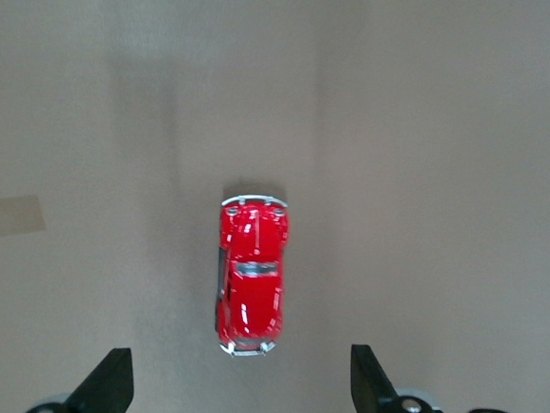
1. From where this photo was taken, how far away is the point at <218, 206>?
Roughly 24.6cm.
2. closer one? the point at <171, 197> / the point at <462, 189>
Should be the point at <171, 197>.
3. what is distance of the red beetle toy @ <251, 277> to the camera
Roughly 22.6cm.
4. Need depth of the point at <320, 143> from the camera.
The camera is 25.3cm from the point at <320, 143>.
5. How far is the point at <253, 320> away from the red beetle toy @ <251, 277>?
Roughly 3.0cm in a straight line.
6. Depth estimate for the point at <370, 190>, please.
Roughly 26.9cm.
